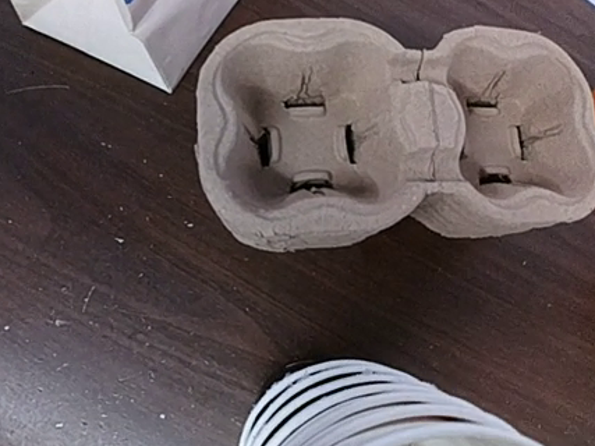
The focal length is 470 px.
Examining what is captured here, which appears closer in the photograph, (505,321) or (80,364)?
(80,364)

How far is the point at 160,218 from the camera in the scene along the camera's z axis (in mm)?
300

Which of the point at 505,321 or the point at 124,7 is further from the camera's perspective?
the point at 505,321

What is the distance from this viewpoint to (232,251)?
30.0 centimetres

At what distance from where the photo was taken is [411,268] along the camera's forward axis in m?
0.309

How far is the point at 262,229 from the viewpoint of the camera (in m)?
0.197

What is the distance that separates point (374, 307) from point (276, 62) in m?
0.166

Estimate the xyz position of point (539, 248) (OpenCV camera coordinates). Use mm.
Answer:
(181, 19, 322)

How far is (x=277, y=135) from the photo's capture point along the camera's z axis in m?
0.243

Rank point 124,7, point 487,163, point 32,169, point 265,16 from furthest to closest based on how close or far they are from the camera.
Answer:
point 265,16, point 32,169, point 487,163, point 124,7

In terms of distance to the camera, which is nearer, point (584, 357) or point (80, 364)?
point (80, 364)

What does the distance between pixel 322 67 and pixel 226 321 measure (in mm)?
163

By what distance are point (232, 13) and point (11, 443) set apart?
35.3cm

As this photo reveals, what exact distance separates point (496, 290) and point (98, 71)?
12.96 inches

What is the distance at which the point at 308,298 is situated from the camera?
299 mm

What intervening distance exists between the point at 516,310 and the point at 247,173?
0.218 metres

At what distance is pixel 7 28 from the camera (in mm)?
319

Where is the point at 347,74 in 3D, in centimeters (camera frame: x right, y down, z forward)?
(2.6, -7.6, 23.5)

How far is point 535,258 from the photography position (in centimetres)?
32.0

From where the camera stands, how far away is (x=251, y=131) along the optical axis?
23.2 cm

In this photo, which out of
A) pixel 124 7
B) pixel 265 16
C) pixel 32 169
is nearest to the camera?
pixel 124 7

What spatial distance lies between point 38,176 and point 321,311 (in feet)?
0.710

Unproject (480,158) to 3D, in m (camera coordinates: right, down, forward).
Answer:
(0.104, -0.037, 0.256)
